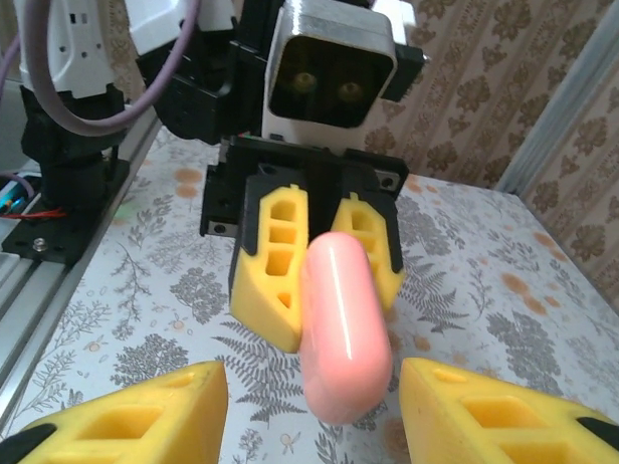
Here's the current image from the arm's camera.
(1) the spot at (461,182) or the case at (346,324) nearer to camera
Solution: the case at (346,324)
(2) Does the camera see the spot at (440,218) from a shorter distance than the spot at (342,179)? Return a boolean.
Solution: false
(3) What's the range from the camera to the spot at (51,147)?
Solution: about 37.1cm
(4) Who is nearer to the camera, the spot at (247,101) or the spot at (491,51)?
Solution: the spot at (247,101)
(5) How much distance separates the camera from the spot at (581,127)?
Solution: about 73.2cm
